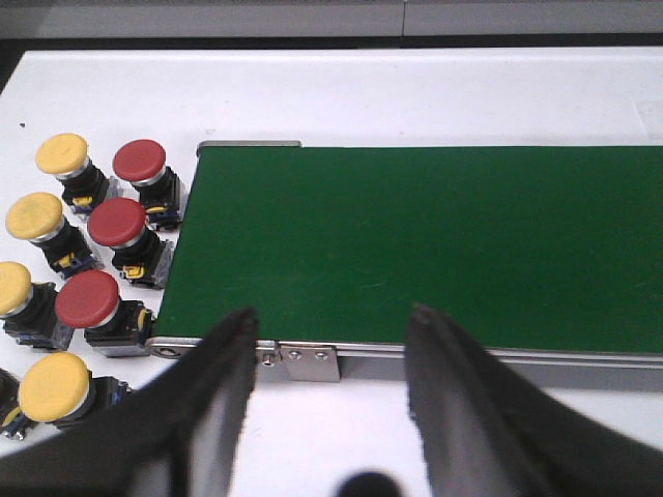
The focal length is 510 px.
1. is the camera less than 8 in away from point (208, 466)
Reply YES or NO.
YES.
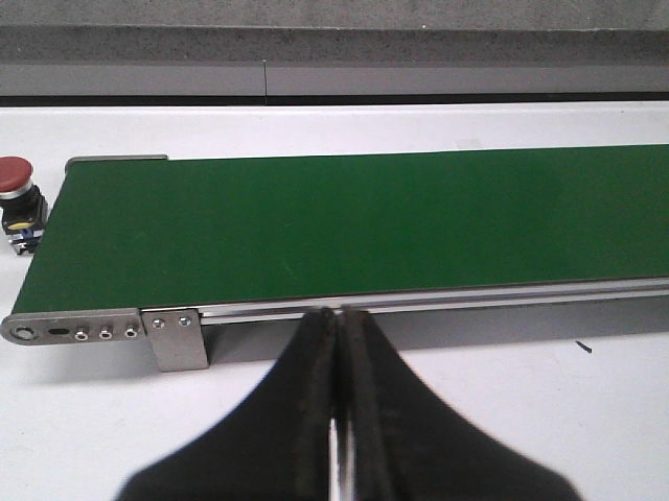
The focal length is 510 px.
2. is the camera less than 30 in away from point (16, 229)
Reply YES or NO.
YES.
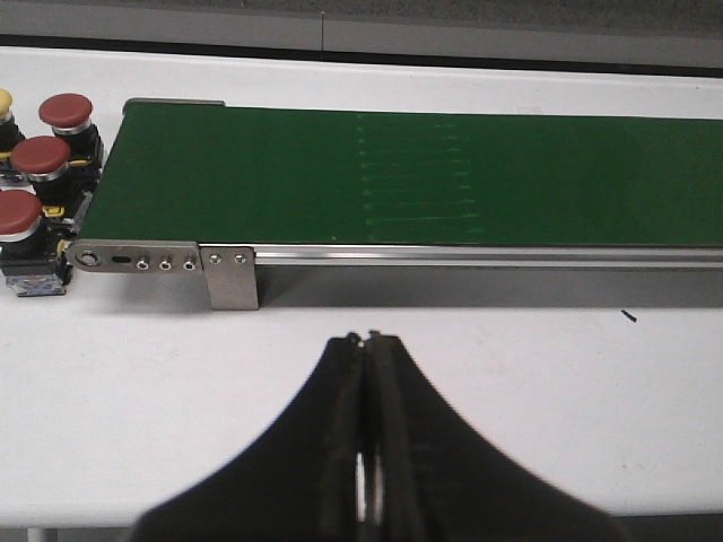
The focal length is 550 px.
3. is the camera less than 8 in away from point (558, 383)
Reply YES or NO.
NO.
